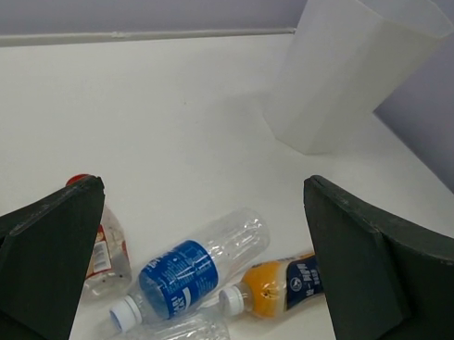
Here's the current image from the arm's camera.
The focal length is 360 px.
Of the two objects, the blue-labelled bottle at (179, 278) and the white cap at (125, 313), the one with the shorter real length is the white cap.
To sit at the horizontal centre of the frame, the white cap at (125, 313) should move right.
